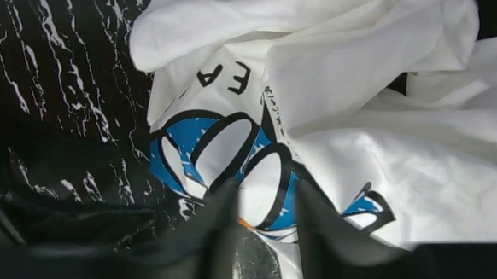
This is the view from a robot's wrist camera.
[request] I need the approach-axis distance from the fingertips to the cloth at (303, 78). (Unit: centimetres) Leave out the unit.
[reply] 7.7
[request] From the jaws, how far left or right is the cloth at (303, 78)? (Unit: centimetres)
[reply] 2.2 right
